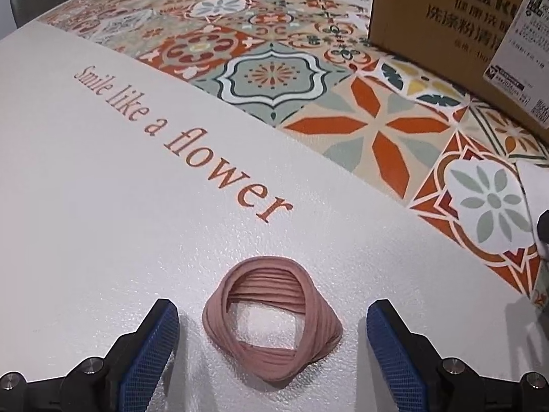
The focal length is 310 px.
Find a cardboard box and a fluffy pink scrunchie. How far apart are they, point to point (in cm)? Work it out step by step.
Cardboard box: pixel (466, 3), depth ≈ 16.3 cm
Fluffy pink scrunchie: pixel (271, 281), depth ≈ 12.3 cm
Difference in the image plane ≈ 24.7 cm
Depth difference = 16.3 - 12.3 = 4.0 cm
Distance = √(difference in the image plane² + depth difference²) = √(24.7² + 4.0²) = 25.0 cm
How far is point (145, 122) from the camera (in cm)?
19.4
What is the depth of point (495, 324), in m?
0.116
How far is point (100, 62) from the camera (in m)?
0.259
